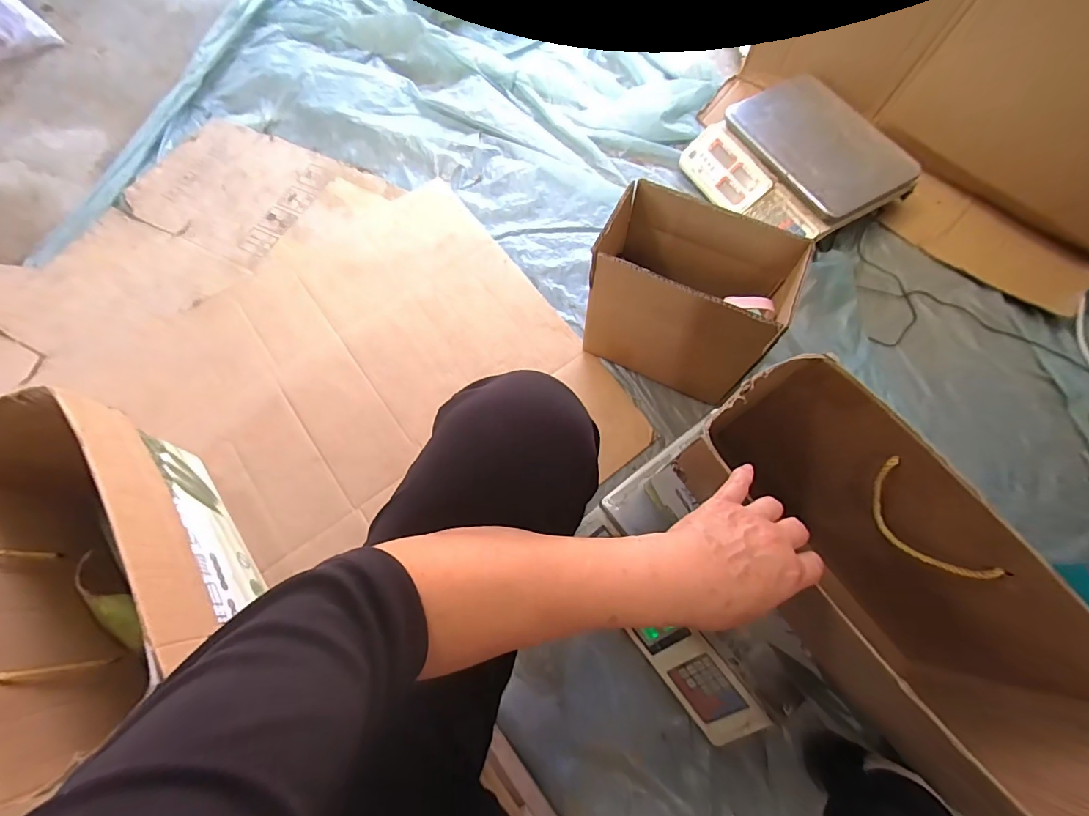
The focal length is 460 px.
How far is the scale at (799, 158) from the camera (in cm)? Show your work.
Edges: (728, 106), (862, 217)
Physical span ~ 34.3 cm
Span in pixels = sqrt((862 - 728)**2 + (217 - 106)**2) = 174 px
Depth = focal length * physical span / span in pixels = 460 * 34.3 / 174 = 90.7 cm
